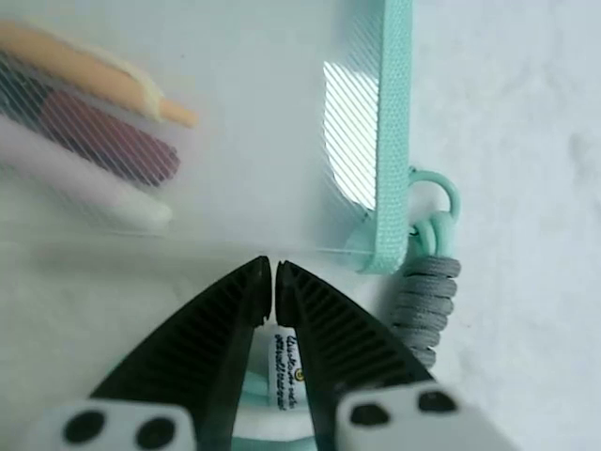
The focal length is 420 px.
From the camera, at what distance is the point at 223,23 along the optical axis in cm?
16.8

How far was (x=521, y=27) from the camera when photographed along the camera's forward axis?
183mm

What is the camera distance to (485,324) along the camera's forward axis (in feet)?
0.596

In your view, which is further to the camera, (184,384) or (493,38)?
(493,38)

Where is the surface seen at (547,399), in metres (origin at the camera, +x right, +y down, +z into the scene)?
(0.104, 0.077, 0.188)

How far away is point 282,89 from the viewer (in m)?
0.169

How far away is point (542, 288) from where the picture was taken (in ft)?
0.616

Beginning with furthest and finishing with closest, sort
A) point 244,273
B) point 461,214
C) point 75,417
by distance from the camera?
point 461,214
point 244,273
point 75,417

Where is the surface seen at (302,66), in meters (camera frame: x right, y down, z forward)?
(-0.003, -0.065, 0.172)

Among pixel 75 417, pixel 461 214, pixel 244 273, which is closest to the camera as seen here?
pixel 75 417

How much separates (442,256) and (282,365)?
0.073m

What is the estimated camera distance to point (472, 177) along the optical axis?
0.177 meters

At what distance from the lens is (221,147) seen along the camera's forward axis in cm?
16.5

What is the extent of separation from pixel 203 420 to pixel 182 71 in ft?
0.437

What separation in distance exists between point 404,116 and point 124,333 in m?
0.132

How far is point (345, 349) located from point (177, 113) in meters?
0.109

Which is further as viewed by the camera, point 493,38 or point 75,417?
point 493,38

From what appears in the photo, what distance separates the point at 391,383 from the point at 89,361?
117mm

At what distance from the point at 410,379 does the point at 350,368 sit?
0.49 inches

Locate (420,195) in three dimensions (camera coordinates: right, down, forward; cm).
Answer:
(4.5, -1.2, 17.5)

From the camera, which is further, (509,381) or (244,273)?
(509,381)

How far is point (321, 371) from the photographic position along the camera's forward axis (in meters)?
0.089

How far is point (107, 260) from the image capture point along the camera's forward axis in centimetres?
15.6
